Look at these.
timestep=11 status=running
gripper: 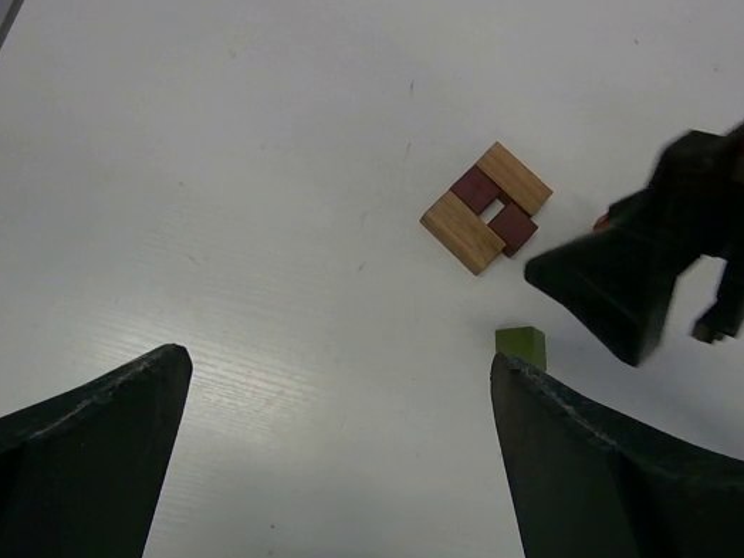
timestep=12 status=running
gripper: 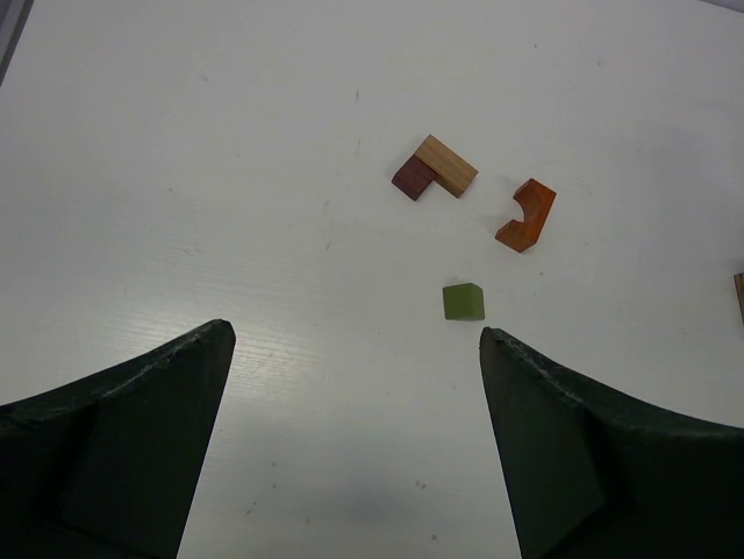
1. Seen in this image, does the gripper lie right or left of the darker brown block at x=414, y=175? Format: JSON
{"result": "left"}
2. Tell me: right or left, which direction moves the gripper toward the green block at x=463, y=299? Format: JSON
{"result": "right"}
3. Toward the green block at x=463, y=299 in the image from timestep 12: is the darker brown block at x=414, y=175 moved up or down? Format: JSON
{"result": "down"}
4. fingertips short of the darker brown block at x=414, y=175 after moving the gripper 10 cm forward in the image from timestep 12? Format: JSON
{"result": true}
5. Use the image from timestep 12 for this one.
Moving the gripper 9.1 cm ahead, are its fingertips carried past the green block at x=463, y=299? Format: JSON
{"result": false}
